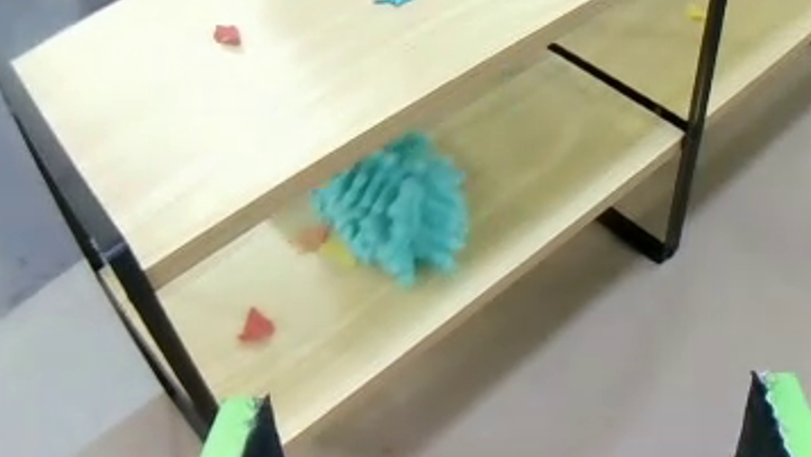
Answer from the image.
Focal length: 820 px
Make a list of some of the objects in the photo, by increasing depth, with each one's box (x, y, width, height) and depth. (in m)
red paper scrap: [239, 307, 38, 36]; 0.504 m
teal fluffy duster: [311, 132, 157, 154]; 0.507 m
wooden shelf: [159, 55, 523, 386]; 0.616 m

